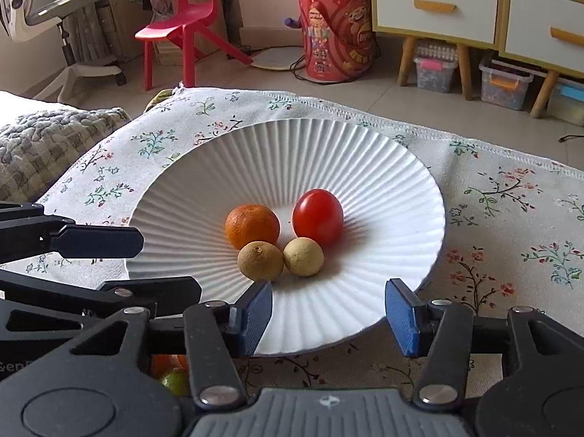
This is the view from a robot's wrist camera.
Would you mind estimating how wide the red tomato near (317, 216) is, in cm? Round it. 3 centimetres
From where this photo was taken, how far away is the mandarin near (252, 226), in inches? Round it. 9 inches
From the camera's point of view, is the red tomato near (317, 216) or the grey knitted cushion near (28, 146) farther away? the grey knitted cushion
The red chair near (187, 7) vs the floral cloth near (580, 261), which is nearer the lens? the floral cloth
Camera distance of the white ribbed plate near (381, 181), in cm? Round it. 26 centimetres
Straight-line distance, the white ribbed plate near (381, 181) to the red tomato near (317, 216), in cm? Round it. 6 centimetres
